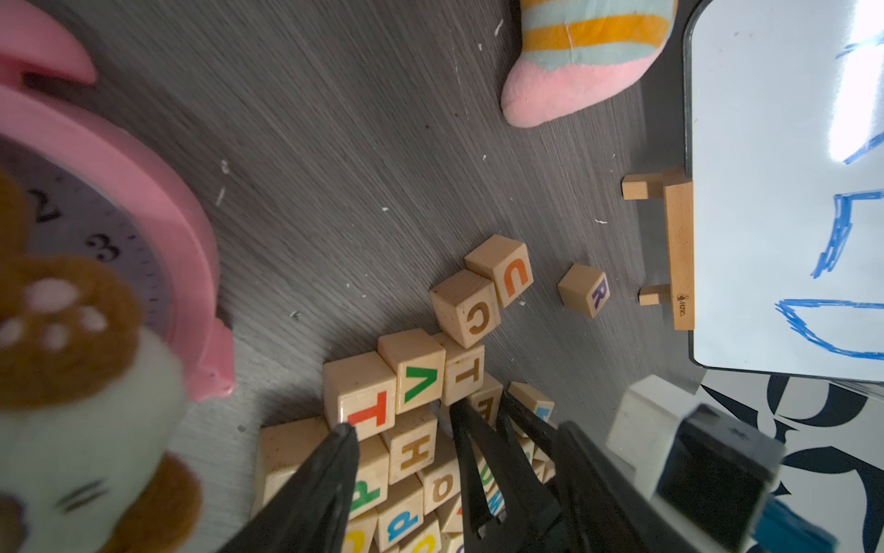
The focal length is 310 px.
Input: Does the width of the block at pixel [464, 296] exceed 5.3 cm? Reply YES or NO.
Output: NO
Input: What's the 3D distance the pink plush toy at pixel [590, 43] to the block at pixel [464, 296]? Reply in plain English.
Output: 12.8 cm
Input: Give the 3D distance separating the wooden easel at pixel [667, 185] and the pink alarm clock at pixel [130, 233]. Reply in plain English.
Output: About 32.5 cm apart.
